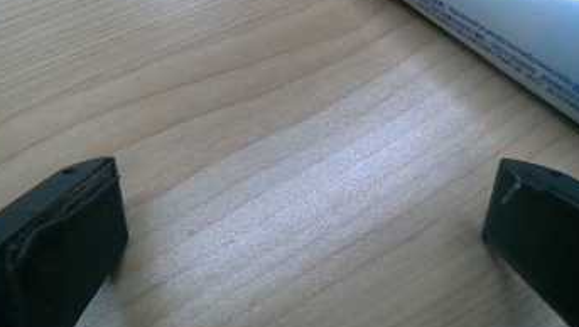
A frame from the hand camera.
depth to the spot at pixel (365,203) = 4.1 in.
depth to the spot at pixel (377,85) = 4.7 in.
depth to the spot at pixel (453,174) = 4.3 in.
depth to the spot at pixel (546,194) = 2.6 in.
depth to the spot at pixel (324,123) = 4.4 in.
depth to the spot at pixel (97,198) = 2.9 in.
